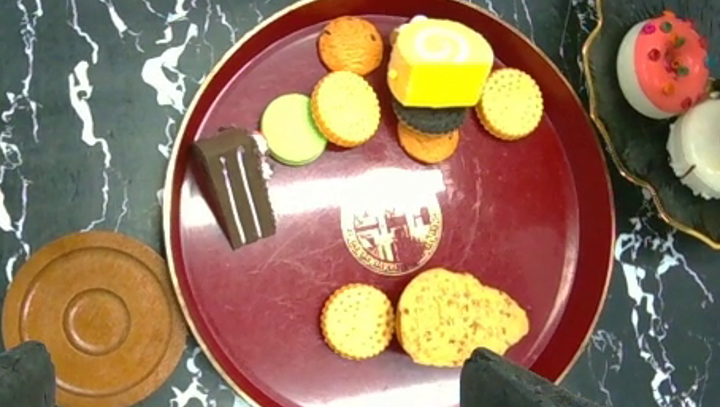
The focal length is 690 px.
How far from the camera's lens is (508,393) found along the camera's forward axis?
122 mm

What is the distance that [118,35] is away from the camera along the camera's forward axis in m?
0.425

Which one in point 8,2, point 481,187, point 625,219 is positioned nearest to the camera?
point 8,2

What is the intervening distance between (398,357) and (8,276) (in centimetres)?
25.2

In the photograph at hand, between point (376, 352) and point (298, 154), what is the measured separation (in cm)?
13.5

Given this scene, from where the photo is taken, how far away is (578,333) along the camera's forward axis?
47.8cm

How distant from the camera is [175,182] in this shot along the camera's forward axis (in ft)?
1.320

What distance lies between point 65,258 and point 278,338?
140mm

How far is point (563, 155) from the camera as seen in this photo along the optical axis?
0.510 metres

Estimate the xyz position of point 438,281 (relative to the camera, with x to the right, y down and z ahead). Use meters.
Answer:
(0.049, 0.050, 0.445)

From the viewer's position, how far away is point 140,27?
431mm

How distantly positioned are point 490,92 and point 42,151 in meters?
0.295

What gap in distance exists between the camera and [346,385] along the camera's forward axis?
439 millimetres

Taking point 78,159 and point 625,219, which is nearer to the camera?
point 78,159

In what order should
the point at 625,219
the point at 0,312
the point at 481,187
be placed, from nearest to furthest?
the point at 0,312
the point at 481,187
the point at 625,219

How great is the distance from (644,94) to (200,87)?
0.983ft

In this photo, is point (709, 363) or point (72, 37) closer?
point (72, 37)

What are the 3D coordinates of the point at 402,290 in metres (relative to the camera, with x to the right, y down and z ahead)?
(0.027, 0.058, 0.459)

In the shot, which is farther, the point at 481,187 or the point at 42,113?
the point at 481,187

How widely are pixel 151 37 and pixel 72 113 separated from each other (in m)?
0.070

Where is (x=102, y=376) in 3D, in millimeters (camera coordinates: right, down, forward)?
(-153, 103, 386)

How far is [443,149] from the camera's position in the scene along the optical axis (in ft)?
1.557

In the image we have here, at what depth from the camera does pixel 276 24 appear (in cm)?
43.6
